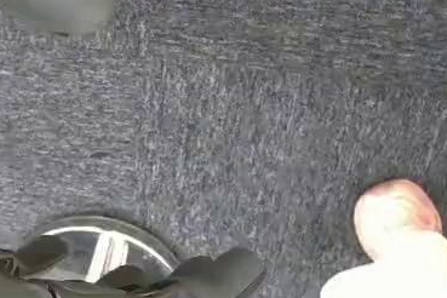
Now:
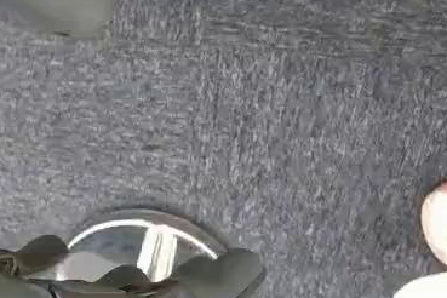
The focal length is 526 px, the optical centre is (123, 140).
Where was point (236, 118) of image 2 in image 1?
[181, 126]
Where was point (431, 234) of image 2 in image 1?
[363, 235]
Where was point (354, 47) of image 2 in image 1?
[289, 59]
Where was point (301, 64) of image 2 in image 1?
[240, 75]
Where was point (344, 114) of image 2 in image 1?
[282, 122]
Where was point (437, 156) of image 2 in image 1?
[367, 161]
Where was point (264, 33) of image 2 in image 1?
[205, 45]
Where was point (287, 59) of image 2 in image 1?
[227, 70]
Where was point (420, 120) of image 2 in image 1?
[351, 127]
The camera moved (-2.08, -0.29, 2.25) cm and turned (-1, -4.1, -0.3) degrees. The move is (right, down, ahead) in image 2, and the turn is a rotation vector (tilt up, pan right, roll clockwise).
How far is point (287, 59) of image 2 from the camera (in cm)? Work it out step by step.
Same point in image 1: (227, 70)
Lens distortion: small
Corrected for the turn = (227, 70) rotated by (1, 4.1, 0.3) degrees = (267, 60)
Shift in x = 267 - 287 = -20 px
Pixels from centre = 267 - 123 = 144 px
Depth = (focal length * move right - pixels from centre * move ahead) / shift = (526 * (-2.08) - 144 * 2.25) / (-20) = (-1094.08 - 324) / (-20) = -1418.08 / (-20) = 70.9 cm
